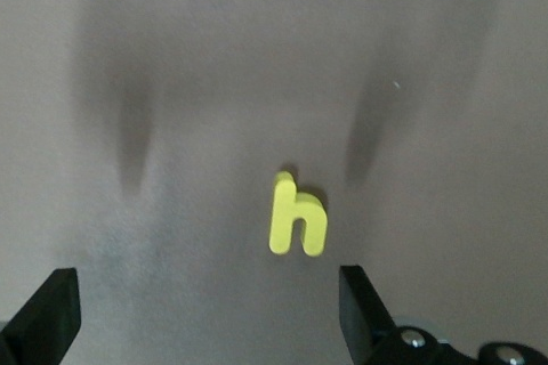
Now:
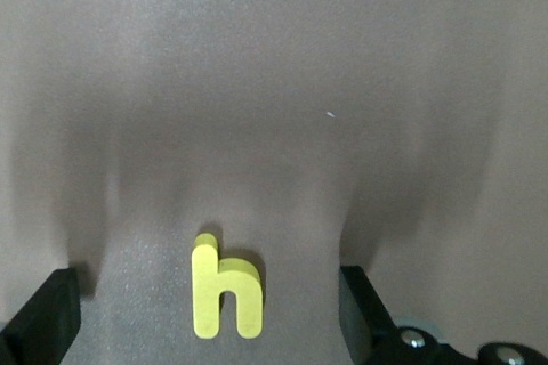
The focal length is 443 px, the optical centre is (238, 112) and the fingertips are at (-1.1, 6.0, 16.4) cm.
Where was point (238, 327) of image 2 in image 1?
[304, 247]
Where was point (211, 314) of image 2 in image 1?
[285, 234]
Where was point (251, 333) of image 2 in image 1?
[314, 252]
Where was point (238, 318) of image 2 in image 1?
[305, 240]
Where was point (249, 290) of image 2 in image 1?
[317, 219]
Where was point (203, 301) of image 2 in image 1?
[280, 224]
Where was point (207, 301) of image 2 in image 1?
[282, 224]
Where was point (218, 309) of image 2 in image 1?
[291, 231]
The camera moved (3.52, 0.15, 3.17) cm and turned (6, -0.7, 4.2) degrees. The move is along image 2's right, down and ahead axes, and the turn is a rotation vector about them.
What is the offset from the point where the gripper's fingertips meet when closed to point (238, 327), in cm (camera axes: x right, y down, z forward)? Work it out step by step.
Same point in image 1: (304, 247)
Lens distortion: small
With the camera's turn undone = (304, 247) rotated by (-6, 0.7, -4.2) degrees = (324, 294)
Shift in x = 324 − 238 = 86 px
Pixels from centre = 324 − 238 = 86 px
Depth = (focal length × move right − pixels from centre × move ahead) ÷ shift = (443 × 3.52 − 86 × 3.17) ÷ 86 = (1559.36 − 272.62) ÷ 86 = 1286.74 ÷ 86 = 15.0 cm
Right of the camera = (x − centre x) × depth ÷ focal length = (238 − 238) × 15.0 ÷ 443 = 0.0 cm
Down from the camera = (y − centre y) × depth ÷ focal length = (327 − 112) × 15.0 ÷ 443 = 7.3 cm
Offset = (right, down, depth) − fingertips = (0.0, 7.3, 15.0) − (-1.1, 6.0, 16.4) = (1.1, 1.3, -1.4) cm
Between the fingers? maybe
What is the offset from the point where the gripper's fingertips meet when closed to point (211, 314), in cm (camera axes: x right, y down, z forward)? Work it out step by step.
Same point in image 1: (285, 234)
Lens distortion: small
With the camera's turn undone = (285, 234) rotated by (-6, 0.7, -4.2) degrees = (303, 282)
Shift in x = 303 − 211 = 92 px
Pixels from centre = 303 − 238 = 65 px
Depth = (focal length × move right − pixels from centre × move ahead) ÷ shift = (443 × 3.52 − 65 × 3.17) ÷ 92 = (1559.36 − 206.05) ÷ 92 = 1353.31 ÷ 92 = 14.7 cm
Right of the camera = (x − centre x) × depth ÷ focal length = (211 − 238) × 14.7 ÷ 443 = -0.9 cm
Down from the camera = (y − centre y) × depth ÷ focal length = (314 − 112) × 14.7 ÷ 443 = 6.7 cm
Offset = (right, down, depth) − fingertips = (-0.9, 6.7, 14.7) − (-1.1, 6.0, 16.4) = (0.2, 0.7, -1.7) cm
Between the fingers? yes
